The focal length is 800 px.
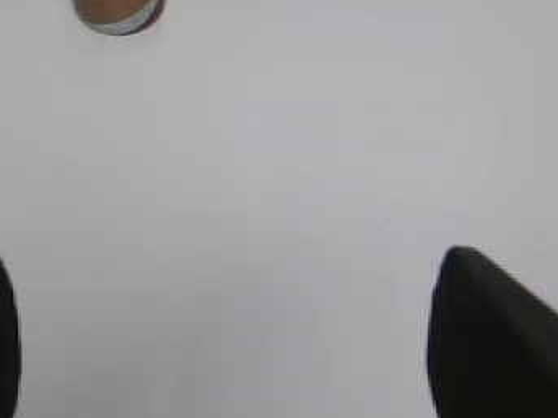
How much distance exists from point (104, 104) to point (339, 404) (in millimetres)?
203

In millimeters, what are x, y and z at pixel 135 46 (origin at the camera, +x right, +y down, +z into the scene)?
(-84, -95, 460)

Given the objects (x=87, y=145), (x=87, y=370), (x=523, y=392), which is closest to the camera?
(x=523, y=392)

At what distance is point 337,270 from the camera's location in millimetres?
392

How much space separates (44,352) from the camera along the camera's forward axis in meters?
0.358

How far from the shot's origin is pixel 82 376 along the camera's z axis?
354 mm

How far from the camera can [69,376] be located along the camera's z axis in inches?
13.92

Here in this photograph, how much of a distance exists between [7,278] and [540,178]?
0.366m

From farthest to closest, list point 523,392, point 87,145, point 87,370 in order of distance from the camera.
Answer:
point 87,145 > point 87,370 > point 523,392

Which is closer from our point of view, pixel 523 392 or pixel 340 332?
pixel 523 392

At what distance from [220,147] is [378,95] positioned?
98mm

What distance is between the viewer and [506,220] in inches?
16.37

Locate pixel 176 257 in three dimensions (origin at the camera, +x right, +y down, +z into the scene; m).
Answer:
(-0.050, 0.024, 0.389)

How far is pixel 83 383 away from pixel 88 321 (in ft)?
0.094

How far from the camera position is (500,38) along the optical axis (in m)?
0.485

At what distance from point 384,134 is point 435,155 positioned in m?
0.029

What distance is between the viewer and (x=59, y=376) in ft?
1.159

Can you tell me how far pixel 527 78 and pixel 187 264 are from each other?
0.753ft

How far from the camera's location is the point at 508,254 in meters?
0.405

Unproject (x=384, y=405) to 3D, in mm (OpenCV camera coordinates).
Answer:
(46, 85, 360)

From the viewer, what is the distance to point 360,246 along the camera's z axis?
0.401 m

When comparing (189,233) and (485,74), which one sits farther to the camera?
(485,74)
